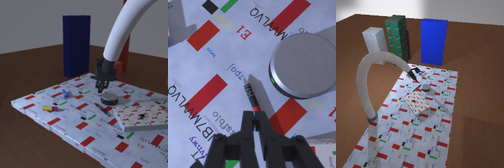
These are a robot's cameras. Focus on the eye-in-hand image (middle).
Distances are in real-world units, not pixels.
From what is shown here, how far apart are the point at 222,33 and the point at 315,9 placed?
0.496ft

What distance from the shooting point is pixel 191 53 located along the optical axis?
22.2 centimetres

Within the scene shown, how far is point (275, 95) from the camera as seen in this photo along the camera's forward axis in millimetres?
206

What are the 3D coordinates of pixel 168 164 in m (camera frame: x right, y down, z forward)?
(-0.120, 0.115, 0.192)

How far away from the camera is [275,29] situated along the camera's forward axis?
225 mm

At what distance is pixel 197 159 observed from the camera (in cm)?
19.2

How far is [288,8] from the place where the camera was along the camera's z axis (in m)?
0.23

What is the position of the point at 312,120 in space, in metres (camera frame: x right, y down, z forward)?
(0.082, 0.050, 0.198)

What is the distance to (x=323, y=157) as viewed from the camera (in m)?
0.17

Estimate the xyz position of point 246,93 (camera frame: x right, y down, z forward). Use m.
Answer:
(-0.007, 0.013, 0.200)

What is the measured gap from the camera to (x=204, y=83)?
8.36 inches

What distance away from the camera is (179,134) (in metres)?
0.20

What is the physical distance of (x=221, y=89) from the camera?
21.0cm

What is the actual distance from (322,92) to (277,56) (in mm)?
67
